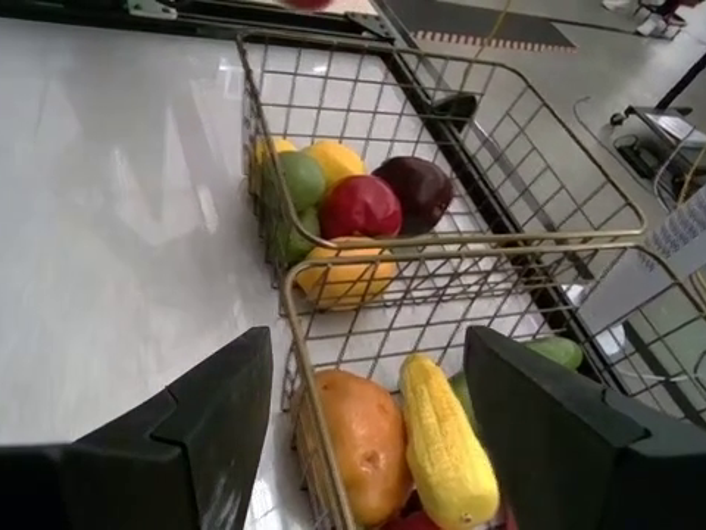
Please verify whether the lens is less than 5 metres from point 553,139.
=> yes
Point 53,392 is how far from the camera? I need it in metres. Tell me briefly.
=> Point 53,392 is at a depth of 0.282 metres.
